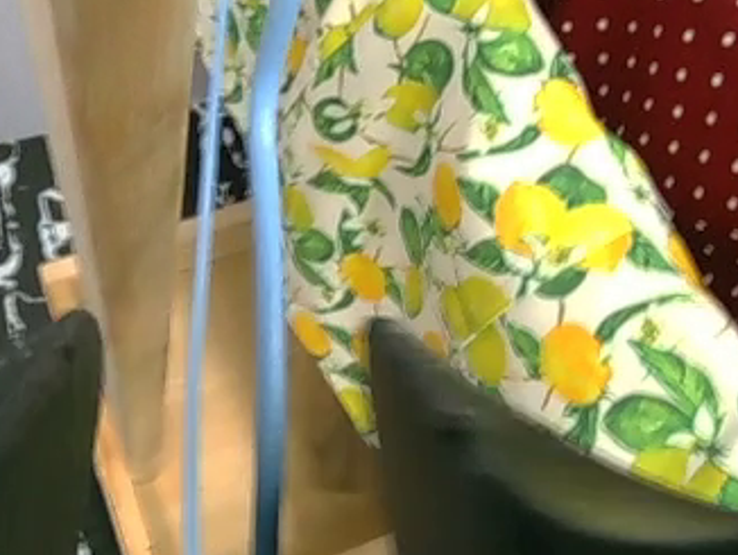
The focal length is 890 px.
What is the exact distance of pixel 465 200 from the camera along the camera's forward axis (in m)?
0.282

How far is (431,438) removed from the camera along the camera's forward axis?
10.1 cm

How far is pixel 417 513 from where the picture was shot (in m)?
0.093

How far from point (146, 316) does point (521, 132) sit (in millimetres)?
133

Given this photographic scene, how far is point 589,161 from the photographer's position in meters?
0.269

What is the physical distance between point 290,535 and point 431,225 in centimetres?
30.0

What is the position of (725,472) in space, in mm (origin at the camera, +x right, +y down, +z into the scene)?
(91, 50, 246)

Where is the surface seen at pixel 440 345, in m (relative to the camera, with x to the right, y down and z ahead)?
(0.024, 0.024, 0.320)

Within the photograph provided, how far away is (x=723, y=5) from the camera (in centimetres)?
27.4

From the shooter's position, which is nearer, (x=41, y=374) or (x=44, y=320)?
(x=41, y=374)

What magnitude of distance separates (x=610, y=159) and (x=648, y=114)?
42 mm

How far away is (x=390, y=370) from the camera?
0.406 feet

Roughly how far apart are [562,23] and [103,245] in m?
0.219

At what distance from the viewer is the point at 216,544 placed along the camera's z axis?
1.755 feet

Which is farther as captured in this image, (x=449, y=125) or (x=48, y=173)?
(x=48, y=173)

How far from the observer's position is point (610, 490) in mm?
85

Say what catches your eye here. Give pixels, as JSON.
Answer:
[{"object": "bare blue hanger", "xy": [268, 171]}]

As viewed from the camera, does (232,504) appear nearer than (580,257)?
No
